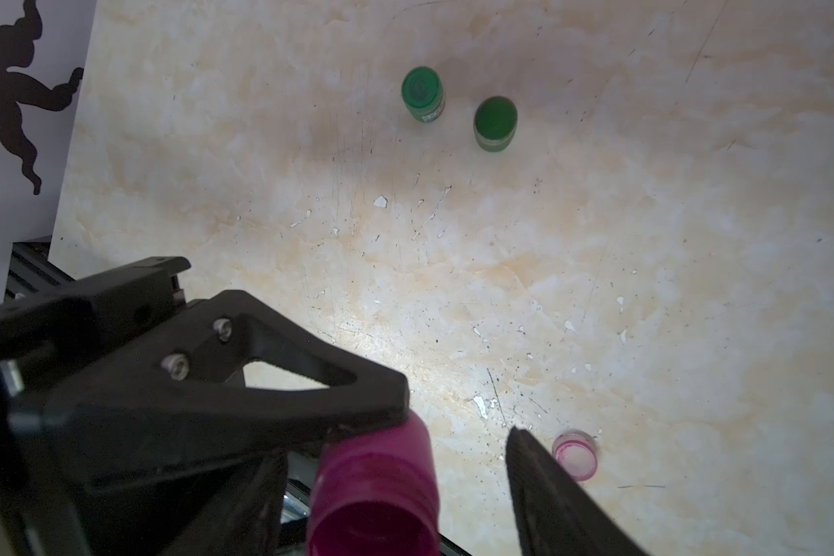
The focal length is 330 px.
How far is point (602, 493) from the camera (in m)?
0.284
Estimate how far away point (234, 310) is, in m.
0.119
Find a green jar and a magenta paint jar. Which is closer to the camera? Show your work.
Green jar: pixel (421, 91), depth ~ 27.3 cm
Magenta paint jar: pixel (375, 493), depth ~ 7.3 cm
Compare the depths: 7.3 < 27.3
Closer to the camera: magenta paint jar
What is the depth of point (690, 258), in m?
0.255
